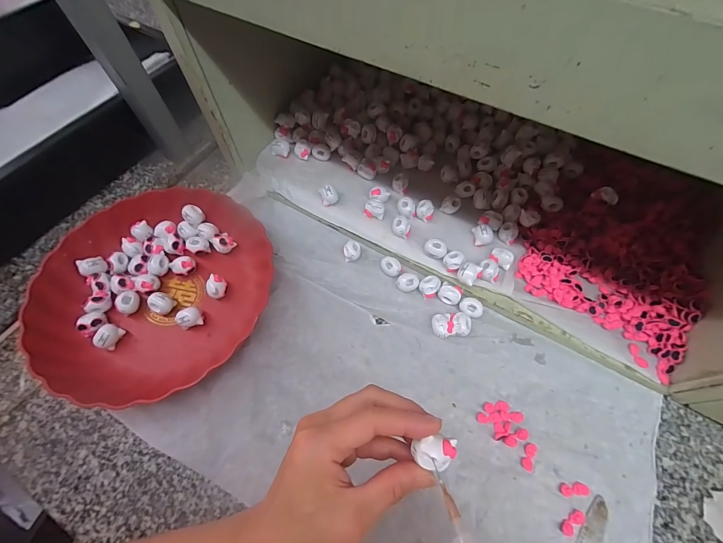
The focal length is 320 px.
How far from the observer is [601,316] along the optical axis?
0.347 metres

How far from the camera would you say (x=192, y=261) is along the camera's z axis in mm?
391

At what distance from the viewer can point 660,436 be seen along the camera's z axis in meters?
0.317

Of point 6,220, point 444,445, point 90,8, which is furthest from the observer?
point 6,220

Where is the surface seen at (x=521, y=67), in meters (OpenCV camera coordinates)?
(0.084, -0.107, 0.169)

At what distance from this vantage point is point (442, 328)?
13.70 inches

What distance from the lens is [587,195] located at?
1.353 feet

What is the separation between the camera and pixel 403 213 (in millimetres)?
402

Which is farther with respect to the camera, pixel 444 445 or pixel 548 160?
pixel 548 160

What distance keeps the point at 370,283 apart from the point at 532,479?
0.822 feet

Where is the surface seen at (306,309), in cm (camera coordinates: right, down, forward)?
(-6.4, 4.4, 37.5)

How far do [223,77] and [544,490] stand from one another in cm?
52.5

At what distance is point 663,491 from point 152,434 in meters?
0.477

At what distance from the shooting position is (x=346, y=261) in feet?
1.327

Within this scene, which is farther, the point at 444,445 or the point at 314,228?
the point at 314,228

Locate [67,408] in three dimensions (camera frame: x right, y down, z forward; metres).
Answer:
(-0.300, 0.139, 0.329)

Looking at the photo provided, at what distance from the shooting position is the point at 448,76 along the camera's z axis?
0.192 meters

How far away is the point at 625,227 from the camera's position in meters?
0.385

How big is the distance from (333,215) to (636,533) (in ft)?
1.408

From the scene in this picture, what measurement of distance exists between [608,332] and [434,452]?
0.859 feet

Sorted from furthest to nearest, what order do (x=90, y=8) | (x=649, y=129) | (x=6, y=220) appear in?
1. (x=6, y=220)
2. (x=90, y=8)
3. (x=649, y=129)

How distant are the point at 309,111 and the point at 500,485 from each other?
1.624 feet
